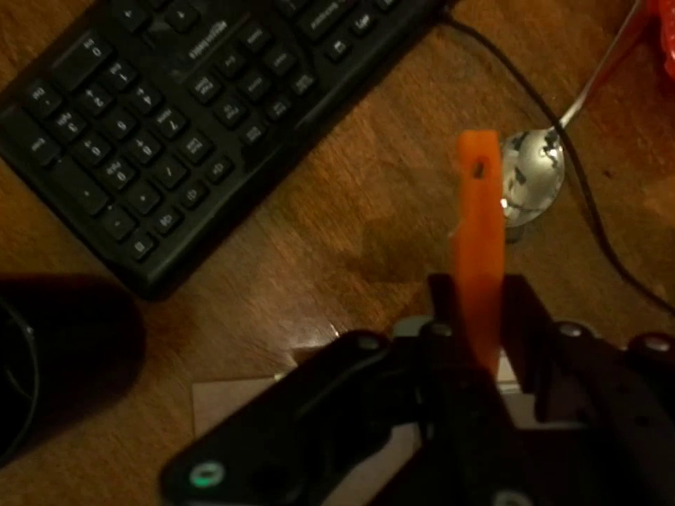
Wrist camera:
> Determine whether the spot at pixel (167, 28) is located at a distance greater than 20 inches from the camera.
No
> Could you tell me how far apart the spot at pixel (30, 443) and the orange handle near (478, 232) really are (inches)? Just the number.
7.6
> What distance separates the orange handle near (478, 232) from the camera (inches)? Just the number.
5.9
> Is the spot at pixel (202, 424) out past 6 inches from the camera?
Yes
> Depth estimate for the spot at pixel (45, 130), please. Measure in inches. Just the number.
11.4
